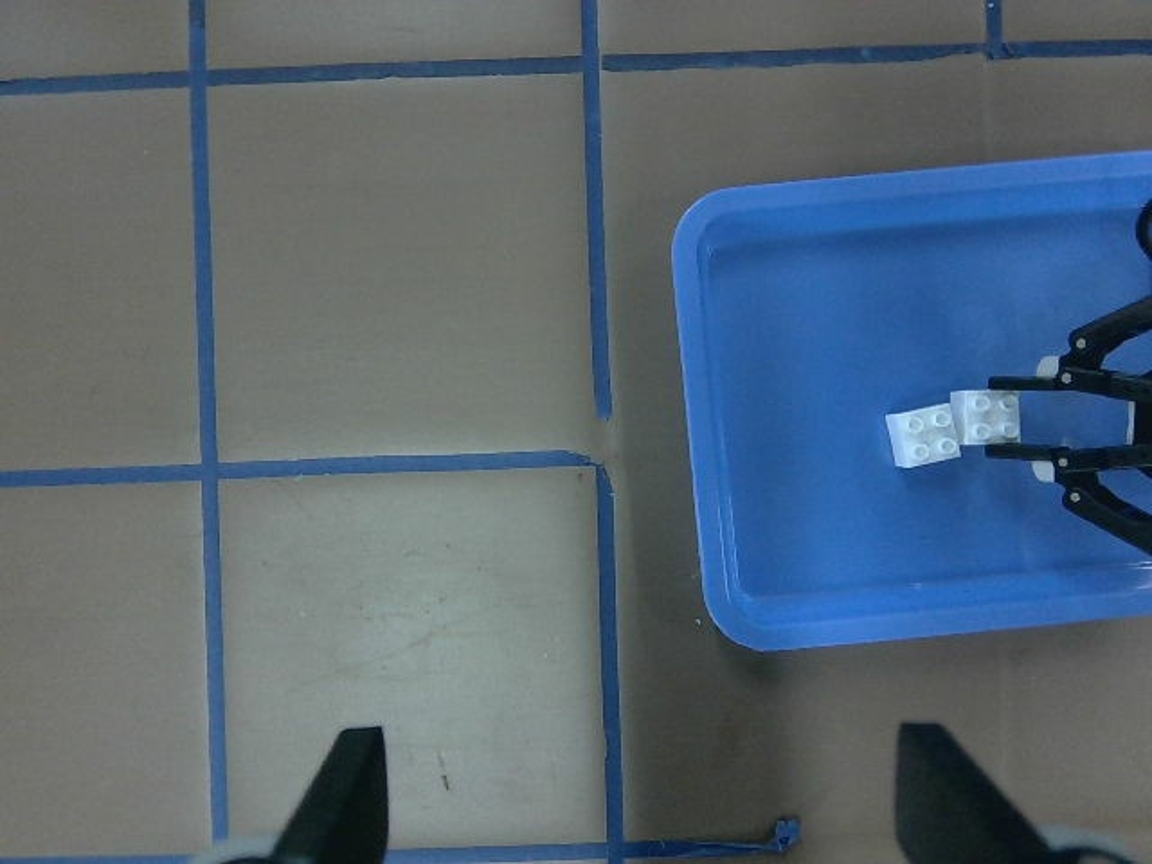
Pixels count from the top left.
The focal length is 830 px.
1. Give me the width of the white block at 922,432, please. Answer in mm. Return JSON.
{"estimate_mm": 36}
